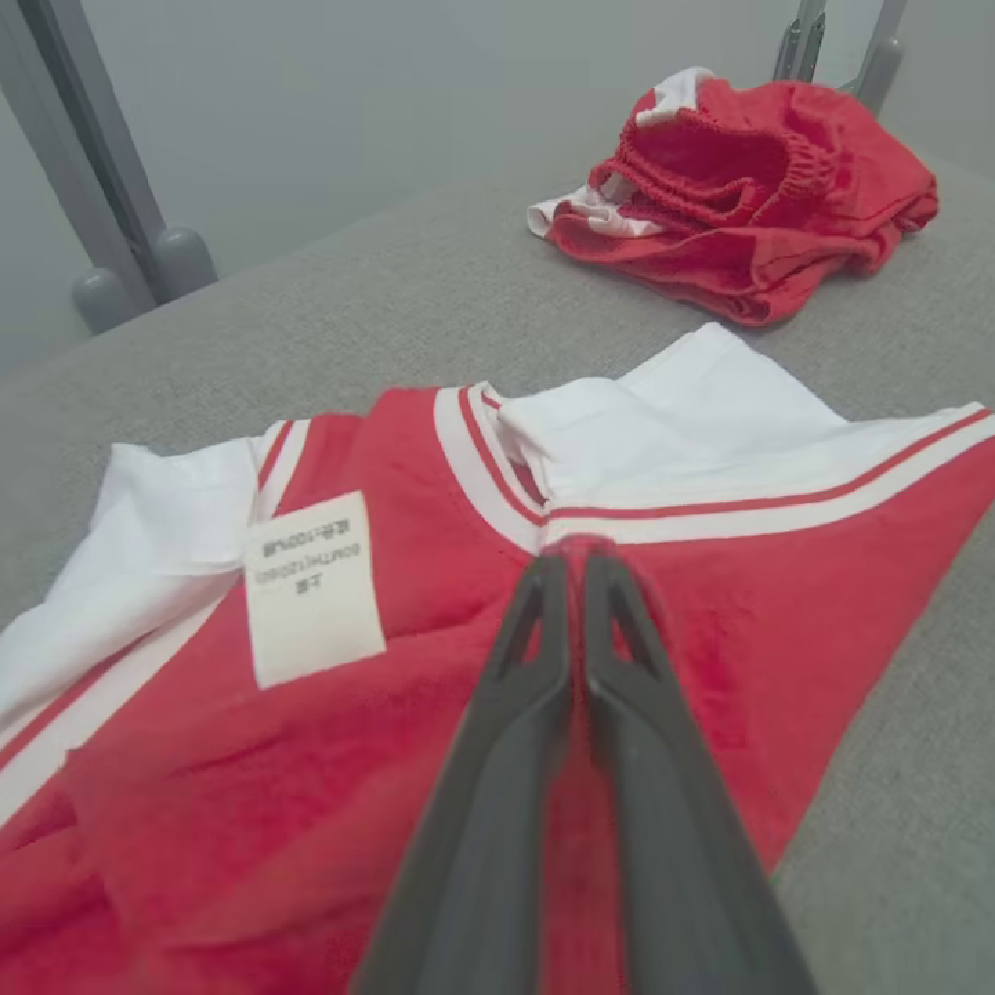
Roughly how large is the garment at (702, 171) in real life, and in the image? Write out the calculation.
Physical size: about 12.1 cm
Endpoints: (636, 105), (815, 286)
Apparent size = sqrt((815 - 636)^2 + (286 - 105)^2) = 255 px
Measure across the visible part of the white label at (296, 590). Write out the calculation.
Physical size: about 3.1 cm
Endpoints: (248, 598), (372, 580)
Apparent size = sqrt((372 - 248)^2 + (598 - 580)^2) = 125 px
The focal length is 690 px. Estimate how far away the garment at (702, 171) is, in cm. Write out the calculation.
Distance = focal length * physical size / apparent size = 690 * 12.1 / 255 = 32.7 cm
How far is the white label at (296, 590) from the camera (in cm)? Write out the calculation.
Distance = focal length * physical size / apparent size = 690 * 3.1 / 125 = 17.1 cm
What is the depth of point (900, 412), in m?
0.279
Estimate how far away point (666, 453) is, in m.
0.224
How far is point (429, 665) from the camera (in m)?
0.149
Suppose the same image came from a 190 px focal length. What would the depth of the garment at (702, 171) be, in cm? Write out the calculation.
Distance = focal length * physical size / apparent size = 190 * 12.1 / 255 = 9.0 cm
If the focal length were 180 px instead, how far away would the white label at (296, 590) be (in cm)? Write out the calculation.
Distance = focal length * physical size / apparent size = 180 * 3.1 / 125 = 4.5 cm
